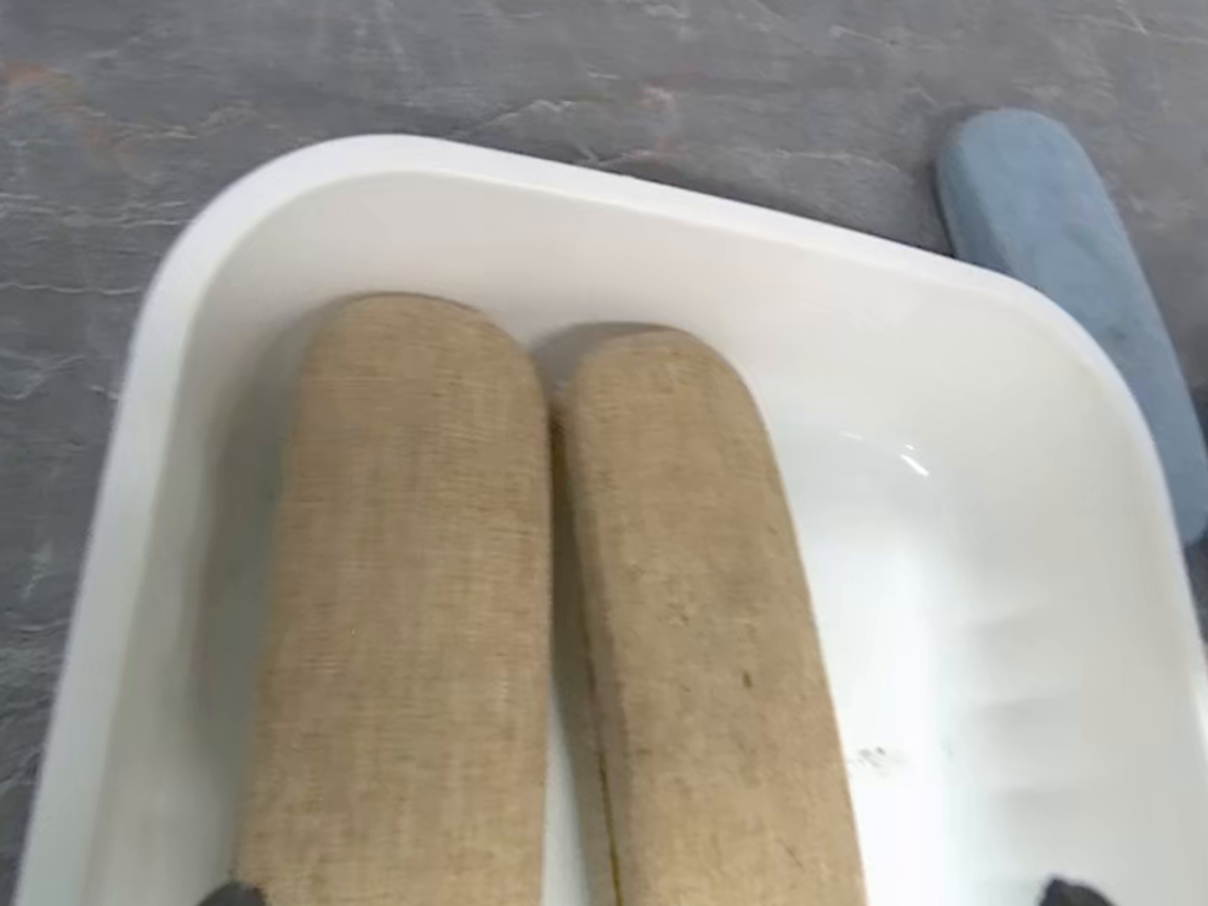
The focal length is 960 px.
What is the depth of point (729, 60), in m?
0.349
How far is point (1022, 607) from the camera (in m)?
0.283
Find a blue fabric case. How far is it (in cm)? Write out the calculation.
Position in the image: (1034, 225)
Edges: (960, 127), (1200, 428)
Size in the image = sqrt((1200 - 960)^2 + (428 - 127)^2) = 385 px
True size: about 12.9 cm
Distance from the camera = focal length * true size / size in the image = 960 * 12.9 / 385 = 32.2 cm
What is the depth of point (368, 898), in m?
0.179
